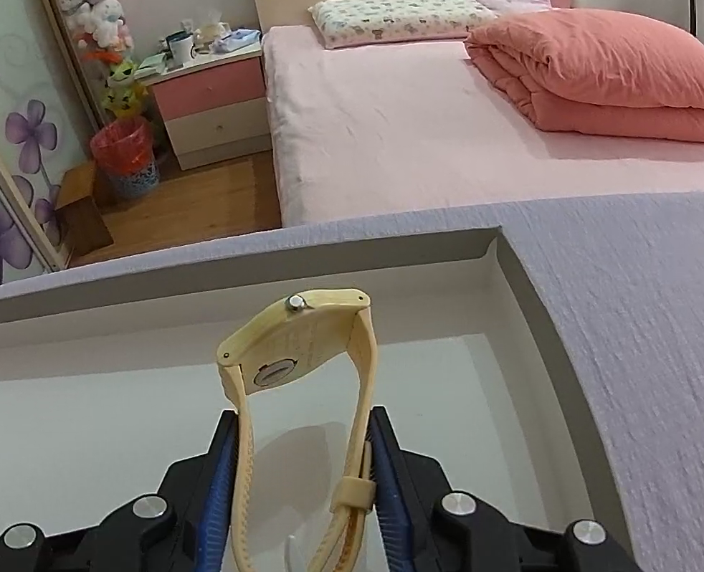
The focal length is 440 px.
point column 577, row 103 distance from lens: 0.84 m
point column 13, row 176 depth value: 1.12 m
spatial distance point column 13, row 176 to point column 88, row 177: 0.33 m
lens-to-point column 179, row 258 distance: 0.17 m
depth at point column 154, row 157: 1.76 m
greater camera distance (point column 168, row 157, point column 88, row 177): Point column 168, row 157
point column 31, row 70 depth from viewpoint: 1.23 m
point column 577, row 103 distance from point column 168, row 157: 1.64 m
